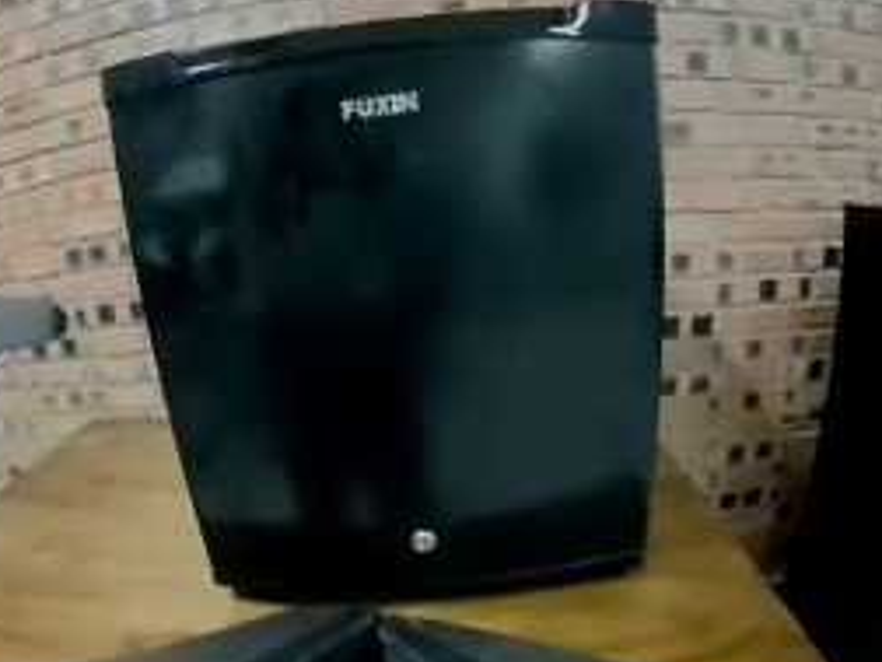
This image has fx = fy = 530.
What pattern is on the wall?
The wall has a pattern of pale bricks with scattered small dark squares.
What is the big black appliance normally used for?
It is normally used for keeping food and drinks cold.
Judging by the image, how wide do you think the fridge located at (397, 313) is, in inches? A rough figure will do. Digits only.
16
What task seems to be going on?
Approaching the mini fridge, perhaps to open it
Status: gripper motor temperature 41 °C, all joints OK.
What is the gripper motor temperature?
41 °C
